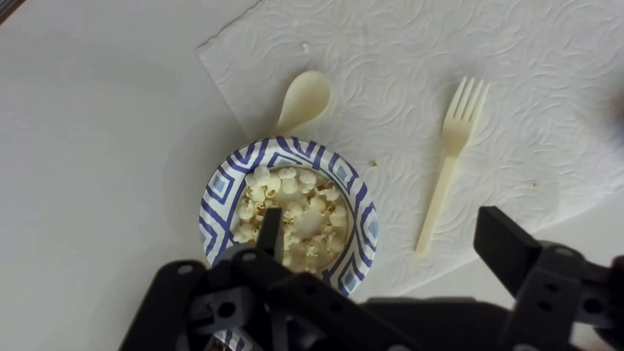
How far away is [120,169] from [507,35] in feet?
1.174

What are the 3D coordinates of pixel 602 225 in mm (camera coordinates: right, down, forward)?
(230, 39, 284)

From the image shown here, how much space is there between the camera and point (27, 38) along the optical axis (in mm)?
344

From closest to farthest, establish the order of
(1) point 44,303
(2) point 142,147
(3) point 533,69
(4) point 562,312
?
1. (4) point 562,312
2. (3) point 533,69
3. (2) point 142,147
4. (1) point 44,303

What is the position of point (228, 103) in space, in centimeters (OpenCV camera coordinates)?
(-7.4, -6.4, 32.0)

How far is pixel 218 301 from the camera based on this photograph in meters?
0.111

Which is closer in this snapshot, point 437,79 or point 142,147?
point 437,79

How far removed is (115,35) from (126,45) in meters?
0.013

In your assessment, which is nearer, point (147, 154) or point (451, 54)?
point (451, 54)

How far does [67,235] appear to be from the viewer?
37.2cm

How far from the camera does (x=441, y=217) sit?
30.4 centimetres

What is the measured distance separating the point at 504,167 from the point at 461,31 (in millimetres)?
113

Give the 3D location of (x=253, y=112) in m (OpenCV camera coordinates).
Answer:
(-0.052, -0.055, 0.317)

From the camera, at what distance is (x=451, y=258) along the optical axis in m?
0.308

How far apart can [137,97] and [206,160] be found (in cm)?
8.7

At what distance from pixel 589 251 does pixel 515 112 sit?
0.128 m

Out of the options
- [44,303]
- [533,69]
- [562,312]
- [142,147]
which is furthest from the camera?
[44,303]

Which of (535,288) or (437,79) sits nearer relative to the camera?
(535,288)

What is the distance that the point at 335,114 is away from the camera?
0.306 m

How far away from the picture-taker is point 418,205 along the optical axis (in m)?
0.305

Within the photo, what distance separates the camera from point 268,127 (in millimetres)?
317

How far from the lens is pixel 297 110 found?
30.3 centimetres

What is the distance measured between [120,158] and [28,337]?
245 millimetres
